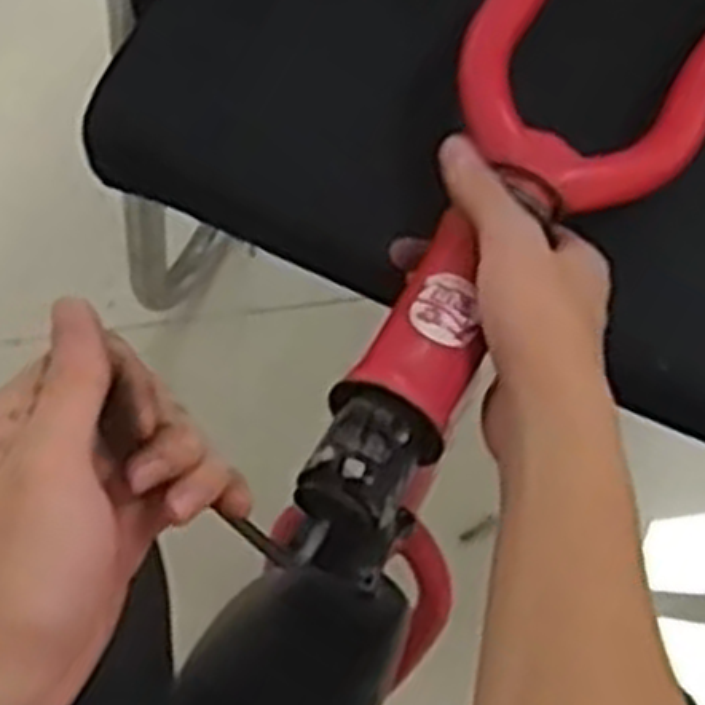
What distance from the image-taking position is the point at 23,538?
37.1 centimetres

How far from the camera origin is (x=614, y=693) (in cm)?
37.1

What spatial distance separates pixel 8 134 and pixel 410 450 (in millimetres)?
752

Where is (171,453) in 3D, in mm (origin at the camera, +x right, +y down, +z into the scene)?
(-58, 32, 419)

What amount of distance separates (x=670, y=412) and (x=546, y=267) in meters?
0.158

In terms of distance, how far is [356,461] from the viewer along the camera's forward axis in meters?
0.459

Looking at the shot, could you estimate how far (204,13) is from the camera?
0.662 metres

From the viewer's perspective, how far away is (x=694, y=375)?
61.4cm

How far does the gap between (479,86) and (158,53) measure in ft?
0.596

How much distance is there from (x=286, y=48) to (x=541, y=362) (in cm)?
27.2

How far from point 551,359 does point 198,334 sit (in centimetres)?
66.7

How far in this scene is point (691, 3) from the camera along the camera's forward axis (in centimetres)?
67.7

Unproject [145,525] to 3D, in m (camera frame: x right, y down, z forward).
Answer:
(-0.070, 0.059, 0.441)

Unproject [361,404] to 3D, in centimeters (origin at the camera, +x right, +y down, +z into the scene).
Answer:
(0.3, 1.9, 47.6)

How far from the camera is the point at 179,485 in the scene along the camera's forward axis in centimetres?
42.1

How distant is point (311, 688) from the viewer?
28.14 inches

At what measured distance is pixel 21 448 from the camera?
15.13 inches
